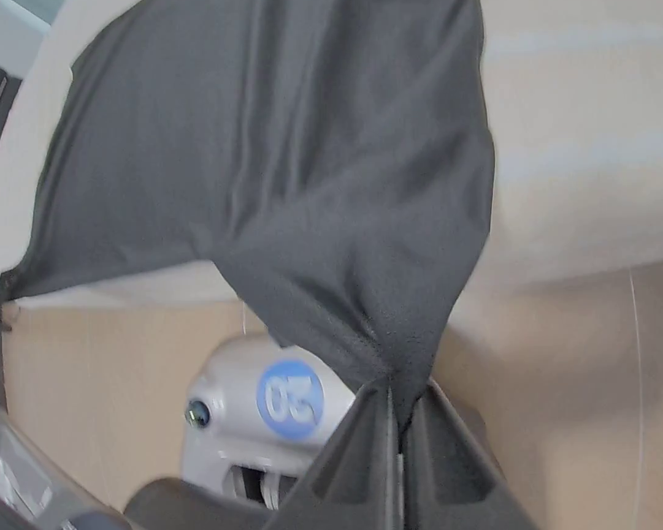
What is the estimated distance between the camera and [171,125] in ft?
0.88

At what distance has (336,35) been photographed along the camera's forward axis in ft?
0.62

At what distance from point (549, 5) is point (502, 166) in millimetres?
125

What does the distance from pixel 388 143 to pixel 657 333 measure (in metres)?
0.62

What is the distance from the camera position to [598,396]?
42.9 cm

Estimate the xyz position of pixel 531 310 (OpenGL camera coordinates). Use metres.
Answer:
(0.364, -0.095, -0.517)

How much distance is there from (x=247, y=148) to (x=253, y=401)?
32.7 cm

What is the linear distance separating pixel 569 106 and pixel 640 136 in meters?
0.05

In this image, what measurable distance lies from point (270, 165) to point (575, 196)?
7.50 inches

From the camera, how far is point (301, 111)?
19.2 centimetres

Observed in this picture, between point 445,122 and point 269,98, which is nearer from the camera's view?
point 445,122

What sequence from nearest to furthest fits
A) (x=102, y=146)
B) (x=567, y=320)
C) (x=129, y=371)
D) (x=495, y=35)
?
(x=495, y=35)
(x=102, y=146)
(x=567, y=320)
(x=129, y=371)

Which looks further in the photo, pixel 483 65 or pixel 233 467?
pixel 233 467

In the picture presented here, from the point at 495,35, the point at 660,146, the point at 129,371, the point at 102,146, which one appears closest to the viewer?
the point at 660,146

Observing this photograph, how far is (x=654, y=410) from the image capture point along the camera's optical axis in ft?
1.22

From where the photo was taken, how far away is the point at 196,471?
460mm

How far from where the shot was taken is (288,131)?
0.20 metres

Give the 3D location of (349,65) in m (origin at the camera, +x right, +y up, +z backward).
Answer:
(0.008, 0.134, -0.189)

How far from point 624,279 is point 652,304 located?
7.9 cm

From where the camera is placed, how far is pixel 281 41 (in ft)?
0.72

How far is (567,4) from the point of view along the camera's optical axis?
12.7 cm

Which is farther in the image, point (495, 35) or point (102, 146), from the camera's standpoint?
point (102, 146)

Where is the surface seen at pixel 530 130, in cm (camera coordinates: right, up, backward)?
(10.9, 7.3, -14.3)
